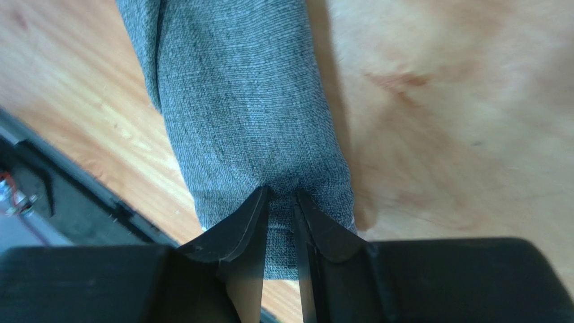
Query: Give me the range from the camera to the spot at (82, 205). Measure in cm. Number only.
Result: 30.1
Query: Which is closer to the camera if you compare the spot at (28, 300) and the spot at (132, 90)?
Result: spot at (28, 300)
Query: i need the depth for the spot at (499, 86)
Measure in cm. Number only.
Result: 9.8
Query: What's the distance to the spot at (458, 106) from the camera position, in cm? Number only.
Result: 10.6
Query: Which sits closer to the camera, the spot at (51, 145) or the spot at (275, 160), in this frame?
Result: spot at (275, 160)
